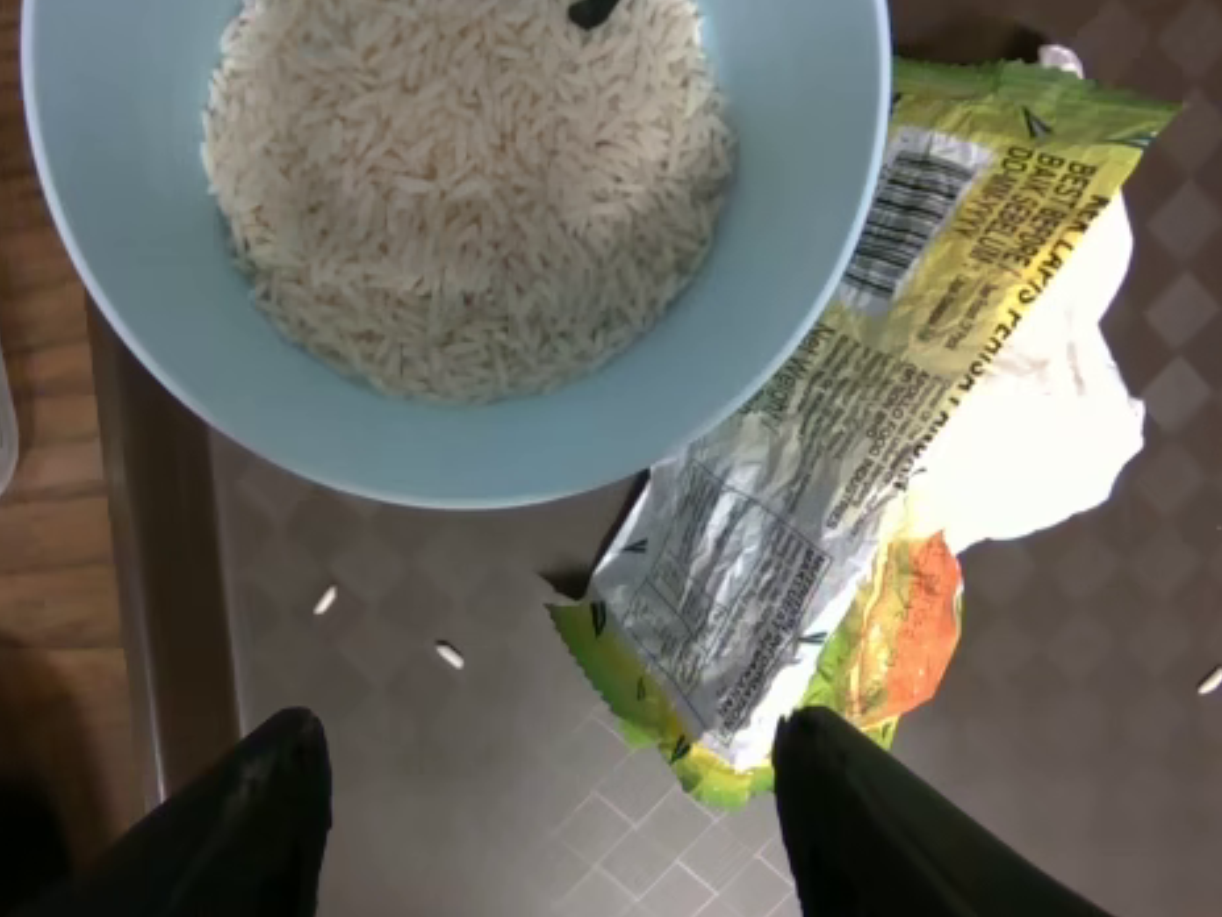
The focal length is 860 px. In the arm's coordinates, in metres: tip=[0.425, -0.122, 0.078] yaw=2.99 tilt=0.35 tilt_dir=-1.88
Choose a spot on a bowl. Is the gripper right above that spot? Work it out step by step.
Bowl: pixel (119, 27)
Going straight down, the gripper lands at: (528, 565)
Offset right in the picture ≈ -0.063 m
Offset up in the picture ≈ 0.093 m
Picture right, in the arm's axes = (cos(yaw), sin(yaw)) = (cos(2.99), sin(2.99)) = (-0.989, 0.151)
Picture up, in the arm's axes = (-sin(yaw), cos(yaw)) = (-0.151, -0.989)
Move = offset right * picture right + offset up * picture up = -0.063 * (-0.989, 0.151) + 0.093 * (-0.151, -0.989) = (0.048, -0.101) m
Goal = tip + move = (0.425, -0.122) + (0.048, -0.101) = (0.473, -0.223) m
Length of the move = sqrt(0.048^2 + (-0.101)^2) = 0.112 m
Lined up (within 0.02 m)? 0.112 >= 0.02, so no
